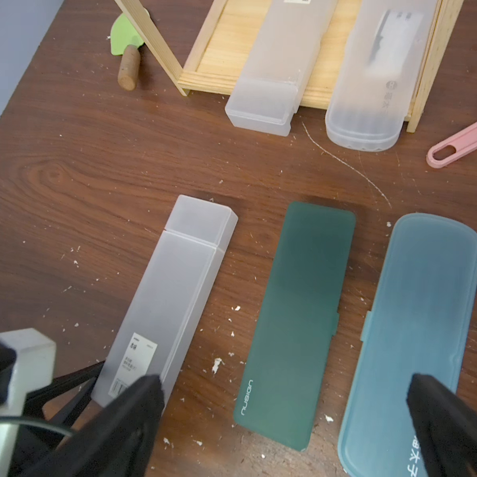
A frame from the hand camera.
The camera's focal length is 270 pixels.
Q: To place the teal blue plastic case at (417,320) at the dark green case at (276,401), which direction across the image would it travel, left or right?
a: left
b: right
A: a
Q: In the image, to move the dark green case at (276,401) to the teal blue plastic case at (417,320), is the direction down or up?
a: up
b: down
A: a
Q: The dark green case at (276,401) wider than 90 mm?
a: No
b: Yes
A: a
